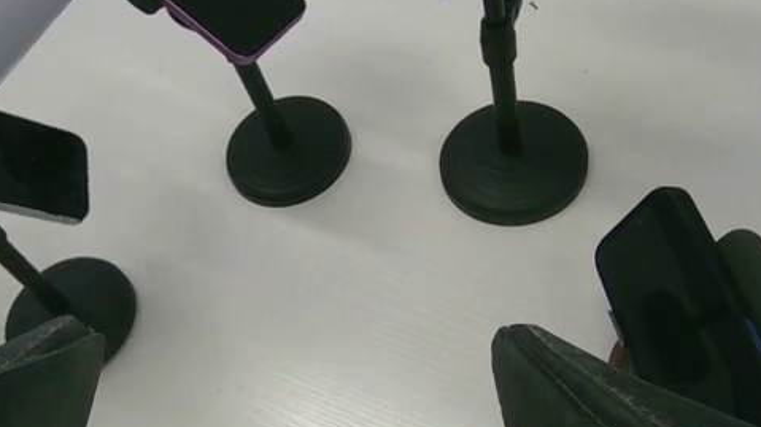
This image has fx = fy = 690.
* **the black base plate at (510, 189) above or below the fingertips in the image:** Above
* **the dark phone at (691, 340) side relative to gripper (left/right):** Right
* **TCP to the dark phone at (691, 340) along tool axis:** 4.1 in
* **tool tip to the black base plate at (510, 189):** 15.8 in
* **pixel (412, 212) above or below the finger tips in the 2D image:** Above
